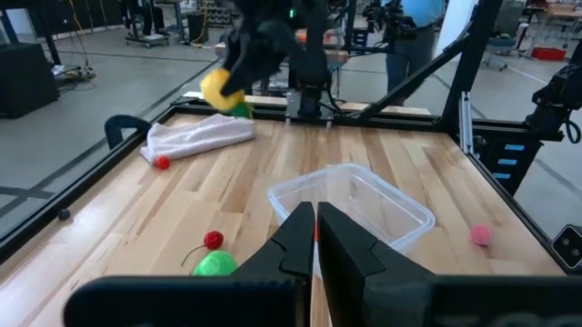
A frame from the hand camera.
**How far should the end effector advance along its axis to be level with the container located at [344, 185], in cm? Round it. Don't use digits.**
Thirty-six centimetres

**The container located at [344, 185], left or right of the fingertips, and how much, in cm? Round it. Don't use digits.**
Right: seven centimetres

